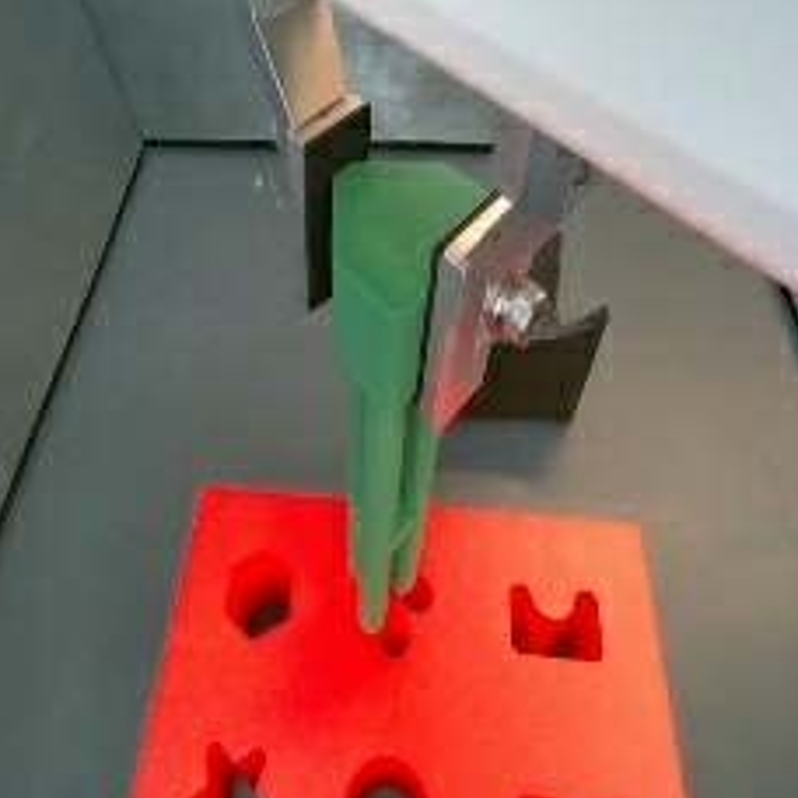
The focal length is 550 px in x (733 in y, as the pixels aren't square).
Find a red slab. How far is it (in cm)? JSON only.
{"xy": [519, 684], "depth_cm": 24.5}
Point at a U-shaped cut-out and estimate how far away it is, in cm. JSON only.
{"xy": [579, 635], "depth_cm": 27.4}
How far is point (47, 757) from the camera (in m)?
0.286
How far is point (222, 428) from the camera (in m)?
0.376
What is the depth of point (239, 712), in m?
0.244
